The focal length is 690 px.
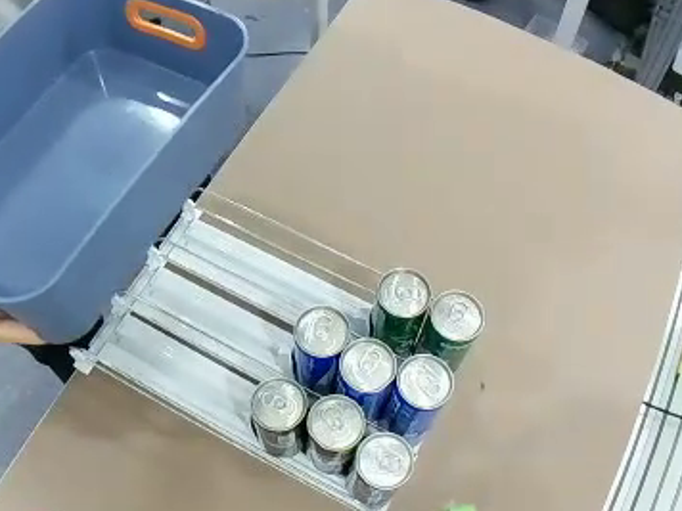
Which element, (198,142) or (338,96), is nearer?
(198,142)

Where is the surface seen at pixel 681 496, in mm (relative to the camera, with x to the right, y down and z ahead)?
(478, 317, 833)

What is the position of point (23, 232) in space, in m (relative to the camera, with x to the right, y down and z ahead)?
(-0.282, -0.024, 0.573)

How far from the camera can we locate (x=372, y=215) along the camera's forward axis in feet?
2.787

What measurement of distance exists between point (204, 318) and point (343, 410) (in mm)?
237

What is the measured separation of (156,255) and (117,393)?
0.172 m

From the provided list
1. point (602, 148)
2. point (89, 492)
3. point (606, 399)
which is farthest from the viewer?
point (602, 148)

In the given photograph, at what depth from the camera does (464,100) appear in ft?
3.118

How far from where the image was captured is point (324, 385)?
2.189 feet

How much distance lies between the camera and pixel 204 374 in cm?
73.4

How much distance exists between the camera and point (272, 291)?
0.787 meters

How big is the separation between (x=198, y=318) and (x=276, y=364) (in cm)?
10.5

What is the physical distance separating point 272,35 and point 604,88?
4.920 feet

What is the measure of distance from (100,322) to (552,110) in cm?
68.2

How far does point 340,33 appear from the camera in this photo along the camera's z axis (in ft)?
3.286

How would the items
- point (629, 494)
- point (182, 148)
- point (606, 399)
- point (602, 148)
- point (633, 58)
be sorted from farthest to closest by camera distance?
point (633, 58), point (602, 148), point (629, 494), point (606, 399), point (182, 148)

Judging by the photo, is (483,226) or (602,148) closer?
(483,226)

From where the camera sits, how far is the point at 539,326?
0.793 meters

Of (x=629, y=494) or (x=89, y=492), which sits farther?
(x=629, y=494)

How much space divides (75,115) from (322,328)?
320 millimetres

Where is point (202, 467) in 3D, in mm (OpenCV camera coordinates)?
(-143, 223, 690)

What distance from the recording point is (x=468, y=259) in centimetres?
82.9

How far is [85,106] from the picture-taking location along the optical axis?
64.6 cm
